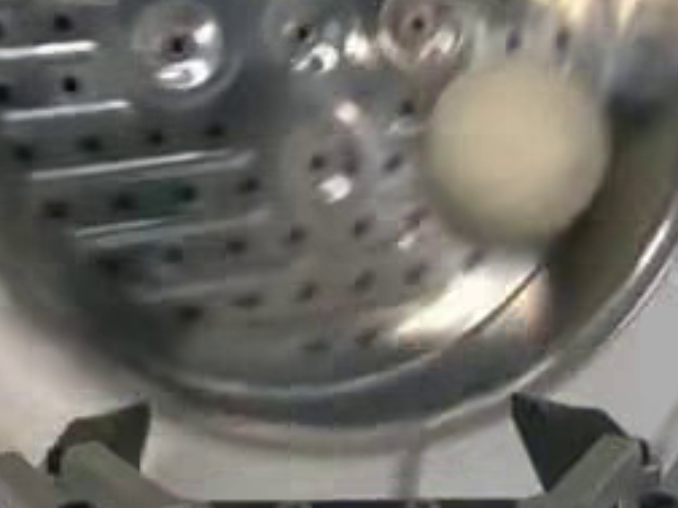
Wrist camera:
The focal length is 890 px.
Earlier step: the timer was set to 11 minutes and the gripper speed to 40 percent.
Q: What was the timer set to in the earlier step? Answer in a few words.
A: 11 minutes
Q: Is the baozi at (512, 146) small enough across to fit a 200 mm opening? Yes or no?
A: yes
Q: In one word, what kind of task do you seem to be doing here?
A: Cooking
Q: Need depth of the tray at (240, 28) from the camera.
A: 352 mm
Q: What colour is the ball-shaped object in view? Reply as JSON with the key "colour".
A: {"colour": "cream"}
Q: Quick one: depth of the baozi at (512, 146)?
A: 346 mm
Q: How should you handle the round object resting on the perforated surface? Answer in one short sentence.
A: Close your jaws gently around its sides so it isn't squashed or sent rolling.
